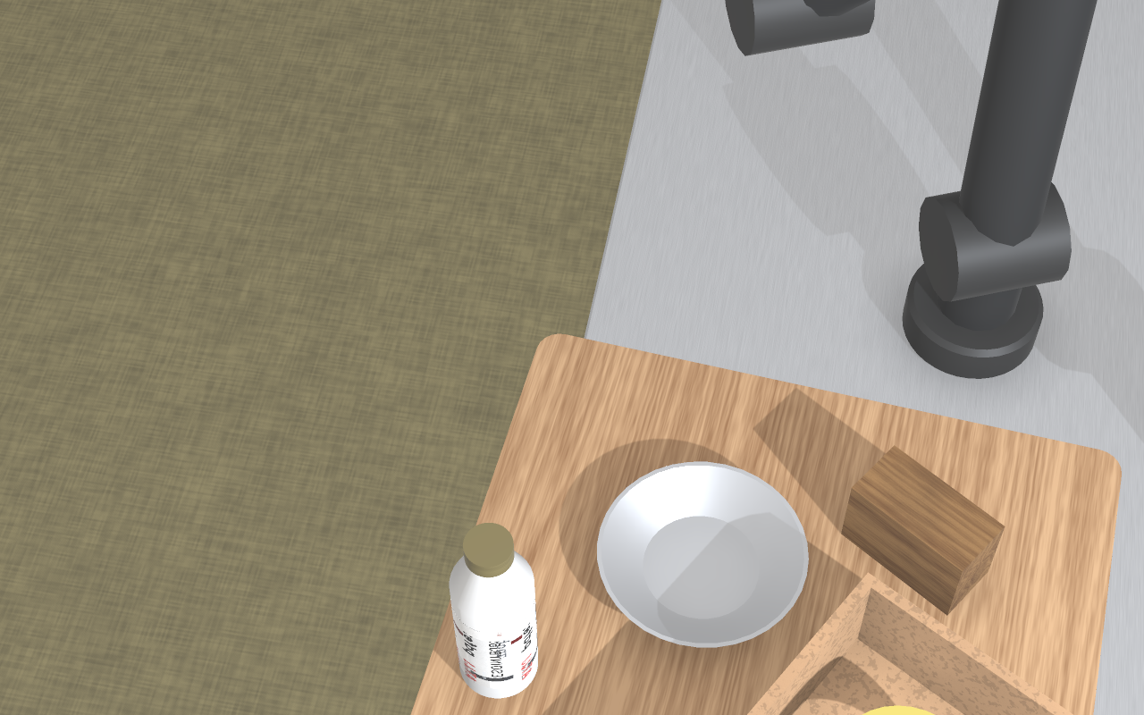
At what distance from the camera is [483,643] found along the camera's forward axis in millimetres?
1143

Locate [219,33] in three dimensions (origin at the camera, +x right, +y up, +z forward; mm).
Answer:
(-514, 473, 2703)

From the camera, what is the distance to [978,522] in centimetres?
121.0

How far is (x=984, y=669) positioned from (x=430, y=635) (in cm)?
109.5

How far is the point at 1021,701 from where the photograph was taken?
113.4 centimetres

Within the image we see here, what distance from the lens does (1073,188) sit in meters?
1.453

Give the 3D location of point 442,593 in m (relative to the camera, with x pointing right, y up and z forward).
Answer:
(-0.152, -0.277, 2.175)

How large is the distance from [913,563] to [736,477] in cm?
13.4

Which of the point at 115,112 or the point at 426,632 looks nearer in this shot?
the point at 426,632

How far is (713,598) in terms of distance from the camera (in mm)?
1244

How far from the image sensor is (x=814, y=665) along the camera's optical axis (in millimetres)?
1161

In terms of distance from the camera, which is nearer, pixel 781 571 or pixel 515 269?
pixel 781 571

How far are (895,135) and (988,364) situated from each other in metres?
0.243

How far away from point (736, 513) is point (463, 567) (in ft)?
0.799

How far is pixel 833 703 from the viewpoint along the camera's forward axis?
3.940 feet

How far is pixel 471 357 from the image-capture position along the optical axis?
7.771 feet

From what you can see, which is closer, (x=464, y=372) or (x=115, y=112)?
(x=464, y=372)

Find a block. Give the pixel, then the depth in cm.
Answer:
[921,529], 120.8 cm
